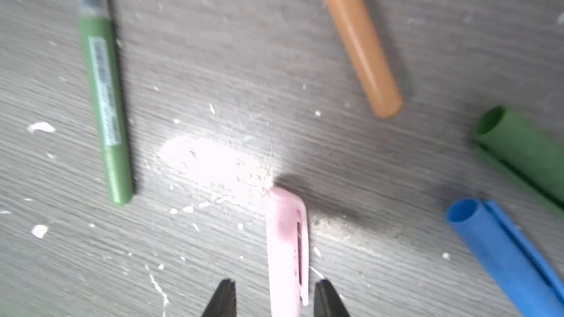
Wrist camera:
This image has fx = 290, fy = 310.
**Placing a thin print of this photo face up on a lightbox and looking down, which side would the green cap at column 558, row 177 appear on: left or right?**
right

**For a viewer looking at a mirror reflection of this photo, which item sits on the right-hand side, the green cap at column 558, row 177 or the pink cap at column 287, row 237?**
the pink cap

